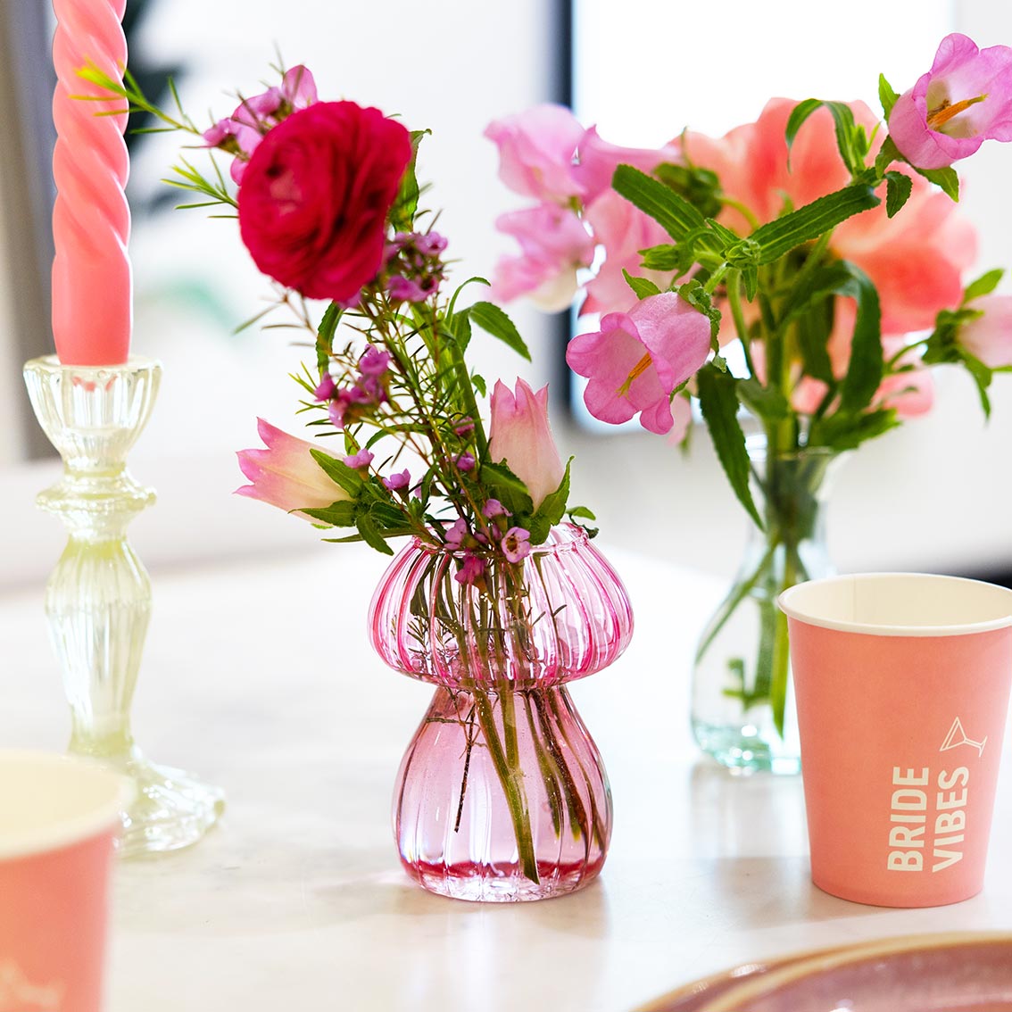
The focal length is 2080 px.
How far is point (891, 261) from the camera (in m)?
0.740
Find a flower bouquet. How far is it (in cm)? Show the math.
Position in the image: (427, 485)
Edges: (281, 73), (560, 892)
Size in the image = √((560 - 281)² + (892 - 73)²) = 865 px
True size ≈ 26.3 cm
Depth = focal length × true size / size in the image = 2080 × 26.3 / 865 = 63.2 cm
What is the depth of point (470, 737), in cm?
64.4
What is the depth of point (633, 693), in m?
0.875
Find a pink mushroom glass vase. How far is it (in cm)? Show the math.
Position in the image: (503, 716)
Edges: (500, 900), (503, 560)
Size in the image = √((503 - 500)² + (900 - 560)²) = 340 px
True size ≈ 10.5 cm
Depth = focal length × true size / size in the image = 2080 × 10.5 / 340 = 64.2 cm
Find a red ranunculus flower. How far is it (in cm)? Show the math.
Position in the image: (324, 197)
Edges: (294, 286), (354, 104)
Size in the image = √((354 - 294)² + (286 - 104)²) = 192 px
True size ≈ 5.1 cm
Depth = focal length × true size / size in the image = 2080 × 5.1 / 192 = 55.2 cm
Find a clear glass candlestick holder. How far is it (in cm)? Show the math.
Position in the image: (110, 586)
Edges: (77, 368), (145, 853)
Size in the image = √((145 - 77)² + (853 - 368)²) = 490 px
True size ≈ 16.4 cm
Depth = focal length × true size / size in the image = 2080 × 16.4 / 490 = 69.6 cm
